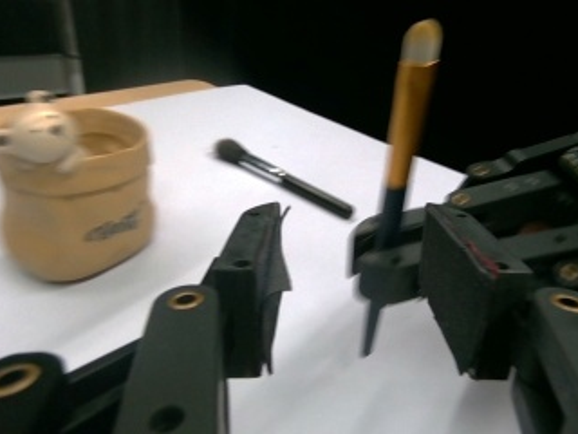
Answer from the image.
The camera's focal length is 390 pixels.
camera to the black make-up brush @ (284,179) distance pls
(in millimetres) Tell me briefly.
Estimated at 354 mm.
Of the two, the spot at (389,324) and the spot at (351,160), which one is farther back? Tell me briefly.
The spot at (351,160) is further.
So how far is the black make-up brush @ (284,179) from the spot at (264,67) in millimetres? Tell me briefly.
About 881 mm, straight-line.
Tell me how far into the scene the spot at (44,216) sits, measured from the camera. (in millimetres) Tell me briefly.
207 mm from the camera.
